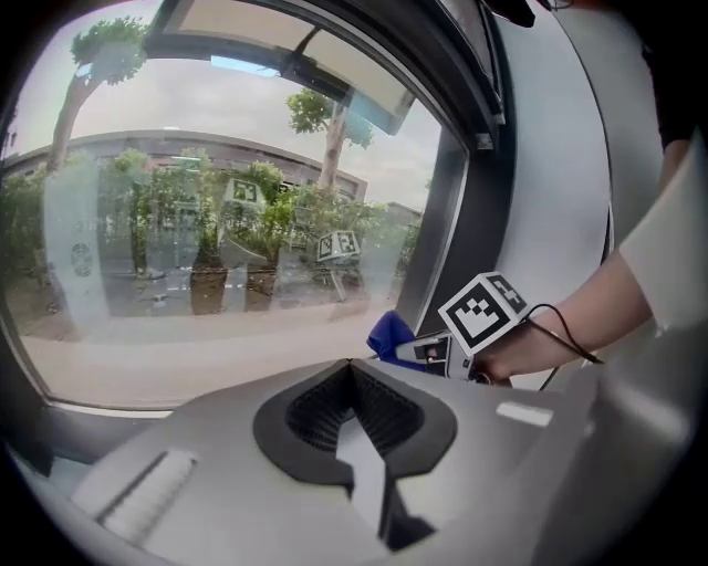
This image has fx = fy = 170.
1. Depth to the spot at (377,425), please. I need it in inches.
3.0in.
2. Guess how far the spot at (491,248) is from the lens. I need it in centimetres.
32.5cm.
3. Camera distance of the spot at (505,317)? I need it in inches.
5.1in.
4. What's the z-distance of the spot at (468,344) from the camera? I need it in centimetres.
14.9cm.
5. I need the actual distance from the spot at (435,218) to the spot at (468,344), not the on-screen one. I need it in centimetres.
36.6cm.
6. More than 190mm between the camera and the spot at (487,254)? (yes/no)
Yes.
